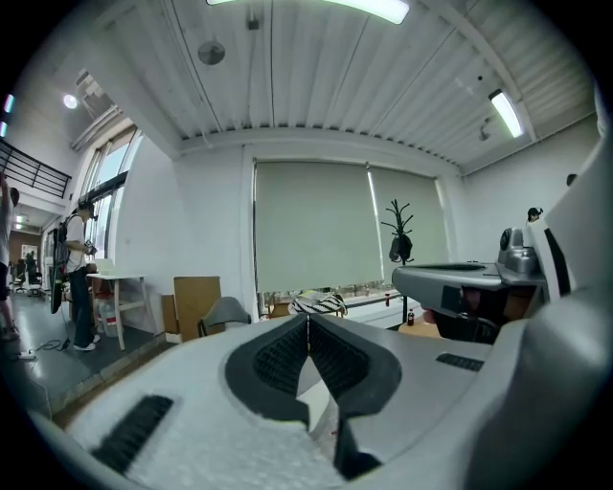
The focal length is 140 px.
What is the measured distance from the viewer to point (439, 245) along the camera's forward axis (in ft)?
7.052

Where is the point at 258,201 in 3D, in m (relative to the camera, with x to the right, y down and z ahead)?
(-0.651, -0.584, 1.803)

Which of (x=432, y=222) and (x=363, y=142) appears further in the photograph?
(x=432, y=222)

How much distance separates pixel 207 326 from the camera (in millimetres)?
1147

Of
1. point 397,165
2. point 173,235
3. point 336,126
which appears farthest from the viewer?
point 397,165

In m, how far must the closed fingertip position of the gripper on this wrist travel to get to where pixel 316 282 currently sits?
1.750

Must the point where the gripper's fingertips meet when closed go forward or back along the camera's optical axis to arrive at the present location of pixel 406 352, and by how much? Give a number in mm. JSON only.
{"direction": "back", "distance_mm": 59}

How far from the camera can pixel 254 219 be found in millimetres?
1776

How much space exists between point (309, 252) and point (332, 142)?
156.0cm

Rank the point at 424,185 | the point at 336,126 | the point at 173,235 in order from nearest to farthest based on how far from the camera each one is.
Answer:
the point at 173,235
the point at 336,126
the point at 424,185

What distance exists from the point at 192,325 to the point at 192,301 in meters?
0.307

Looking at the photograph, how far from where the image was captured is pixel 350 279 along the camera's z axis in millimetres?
1864

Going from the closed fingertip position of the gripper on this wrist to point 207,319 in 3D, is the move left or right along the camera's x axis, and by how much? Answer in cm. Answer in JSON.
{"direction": "left", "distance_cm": 100.0}

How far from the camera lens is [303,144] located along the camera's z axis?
1780 mm

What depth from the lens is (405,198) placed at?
211.2cm

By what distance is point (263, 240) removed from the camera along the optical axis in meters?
1.774

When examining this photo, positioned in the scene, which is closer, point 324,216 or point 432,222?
point 324,216

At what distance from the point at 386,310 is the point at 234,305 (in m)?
1.887

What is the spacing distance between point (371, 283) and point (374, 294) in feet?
0.619

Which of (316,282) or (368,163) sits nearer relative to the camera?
(316,282)

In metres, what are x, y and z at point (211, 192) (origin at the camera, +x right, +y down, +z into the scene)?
(-1.193, -0.657, 1.539)

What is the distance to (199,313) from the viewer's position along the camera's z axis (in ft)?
4.464

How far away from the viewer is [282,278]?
176.1 centimetres

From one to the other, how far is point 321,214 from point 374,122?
5.123 feet

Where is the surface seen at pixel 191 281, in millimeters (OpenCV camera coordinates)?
(-1350, 421, 1385)

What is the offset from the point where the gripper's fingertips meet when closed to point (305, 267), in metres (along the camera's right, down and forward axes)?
(-0.039, 0.223, 1.693)

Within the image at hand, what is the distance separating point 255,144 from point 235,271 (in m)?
1.682
